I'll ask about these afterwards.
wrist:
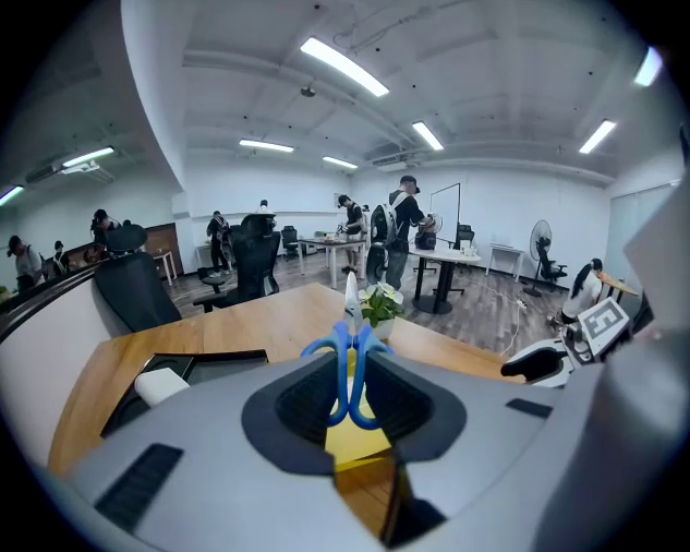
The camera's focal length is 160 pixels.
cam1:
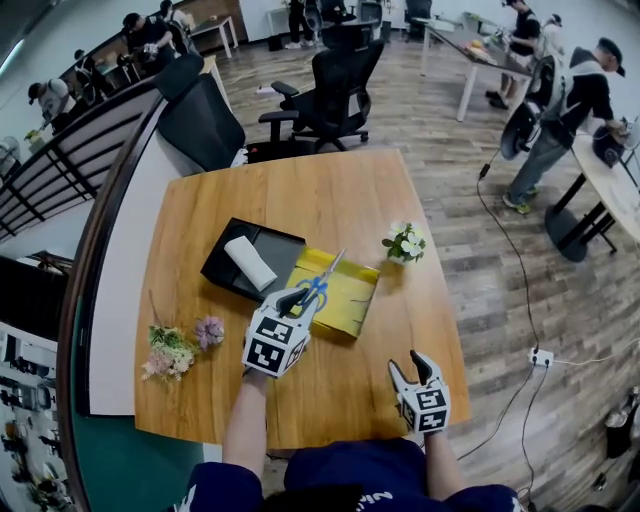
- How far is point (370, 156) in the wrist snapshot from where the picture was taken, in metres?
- 4.46 m
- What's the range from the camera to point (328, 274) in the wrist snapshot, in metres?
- 3.39 m
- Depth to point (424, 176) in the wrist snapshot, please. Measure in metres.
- 4.13 m
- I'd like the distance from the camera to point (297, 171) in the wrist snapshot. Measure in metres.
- 4.35 m
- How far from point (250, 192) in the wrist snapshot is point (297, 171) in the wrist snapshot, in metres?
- 1.55 m
